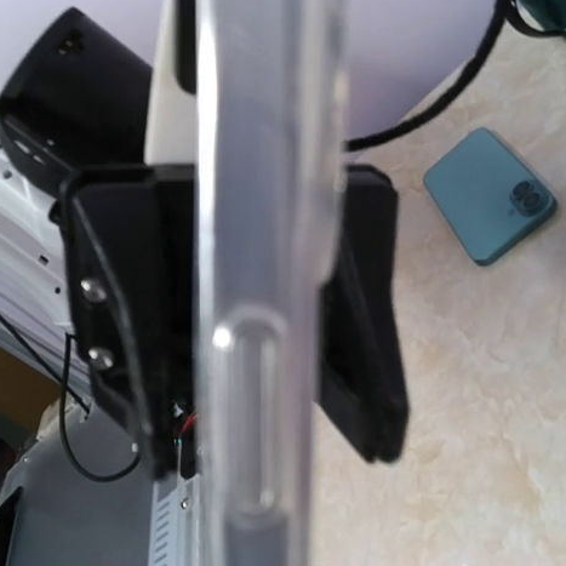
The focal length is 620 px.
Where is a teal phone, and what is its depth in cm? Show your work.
Location: (492, 199)
Edges: (451, 225), (523, 164)
Span in pixels = √((523 - 451)² + (225 - 164)²) = 94 px
True span ≈ 7.1 cm
Distance = focal length · true span / span in pixels = 620 · 7.1 / 94 = 46.8 cm
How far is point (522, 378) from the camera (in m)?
0.332
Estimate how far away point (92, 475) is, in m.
0.679
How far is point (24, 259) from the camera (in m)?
0.464
